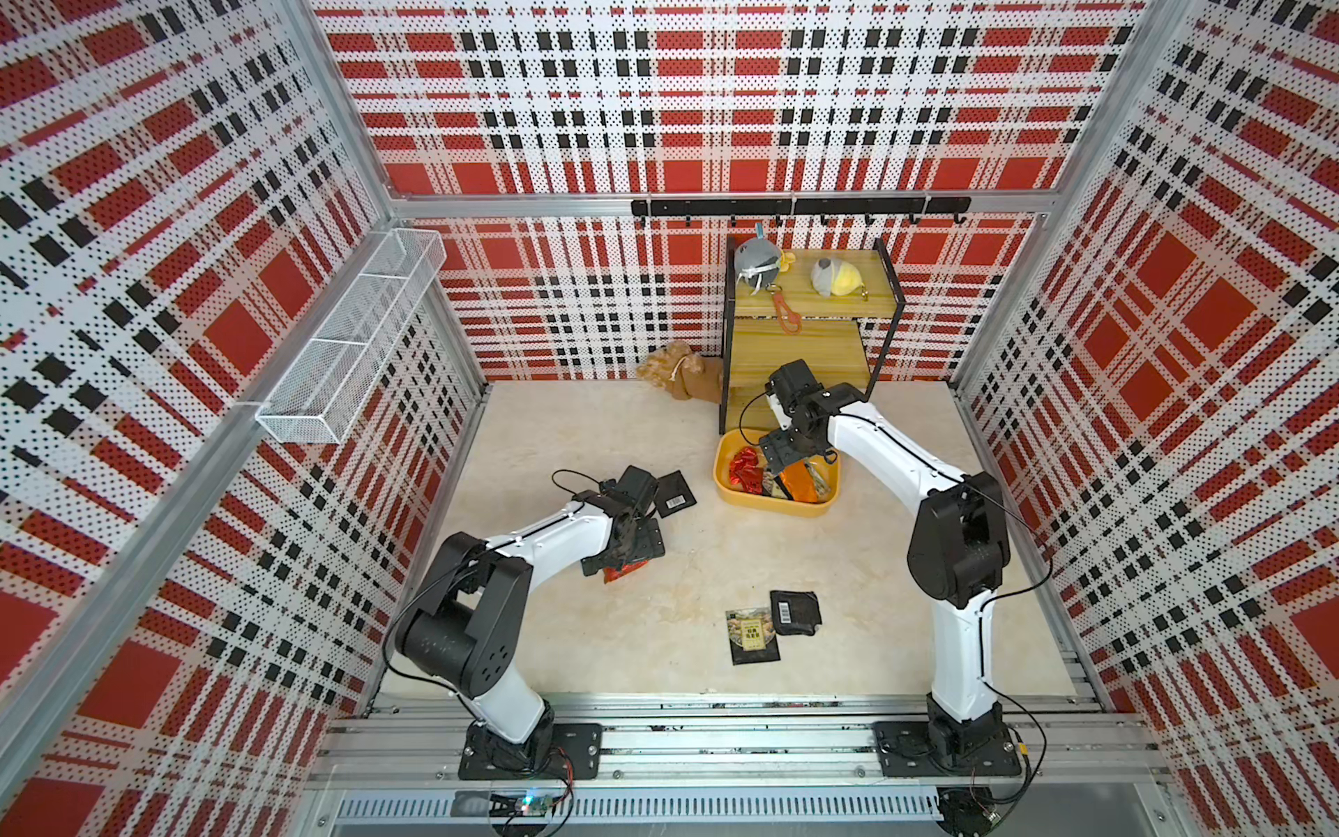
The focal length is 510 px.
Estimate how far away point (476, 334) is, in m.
1.174
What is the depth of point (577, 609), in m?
0.898
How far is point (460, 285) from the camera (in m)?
1.073
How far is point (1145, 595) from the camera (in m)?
0.774
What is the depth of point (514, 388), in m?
1.276
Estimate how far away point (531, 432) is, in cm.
116.3
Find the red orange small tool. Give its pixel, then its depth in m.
(790, 321), 0.862 m
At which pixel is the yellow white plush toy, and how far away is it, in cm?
(830, 277), 86.6 cm
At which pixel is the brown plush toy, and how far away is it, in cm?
(675, 367), 115.3 cm
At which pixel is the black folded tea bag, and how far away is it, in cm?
(794, 612), 88.2 cm
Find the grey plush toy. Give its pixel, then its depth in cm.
(757, 259), 87.0 cm
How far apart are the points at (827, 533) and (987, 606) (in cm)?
41.4
